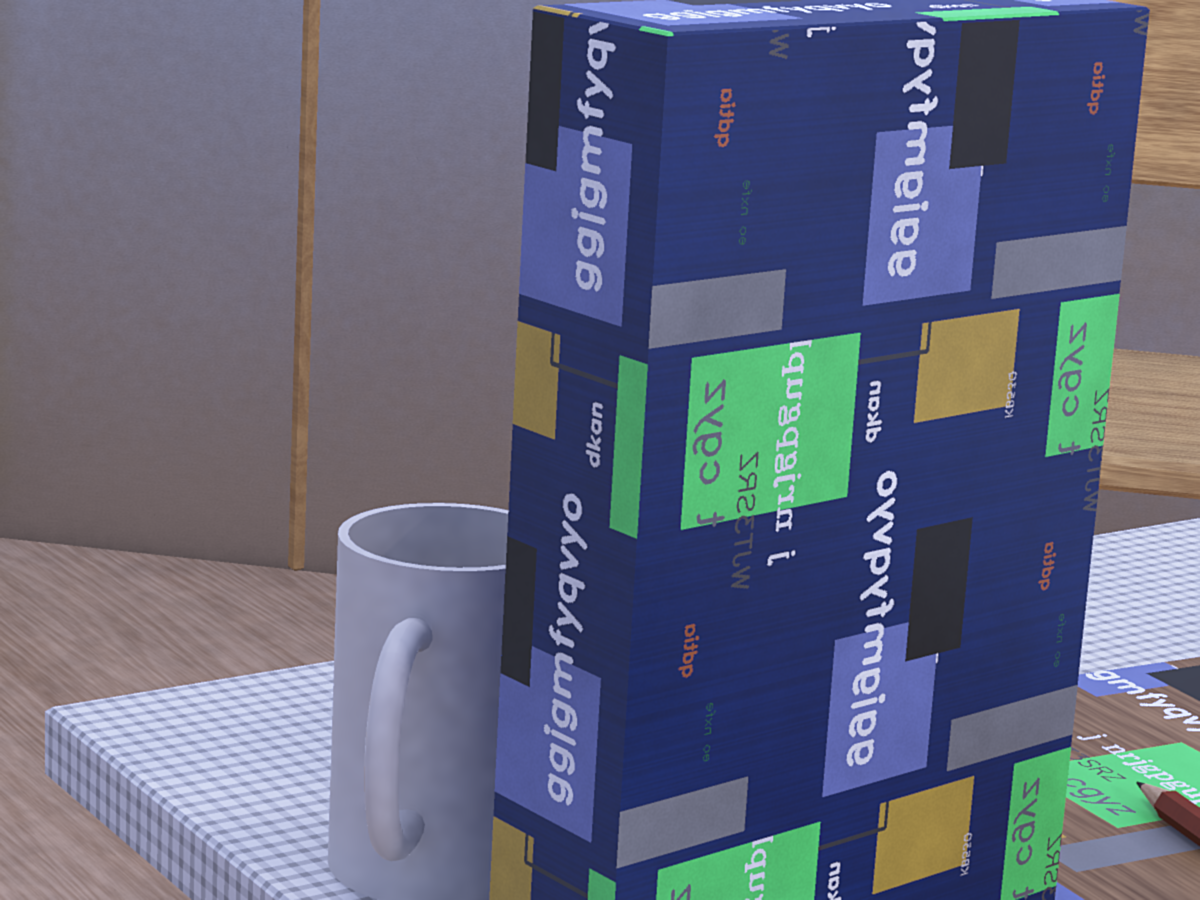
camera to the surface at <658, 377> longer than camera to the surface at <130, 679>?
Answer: no
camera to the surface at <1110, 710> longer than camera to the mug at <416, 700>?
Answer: yes
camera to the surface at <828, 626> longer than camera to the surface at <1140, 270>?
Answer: no
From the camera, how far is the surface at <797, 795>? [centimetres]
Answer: 80.1
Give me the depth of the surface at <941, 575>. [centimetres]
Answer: 81.8
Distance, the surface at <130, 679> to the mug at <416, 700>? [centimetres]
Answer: 226.2
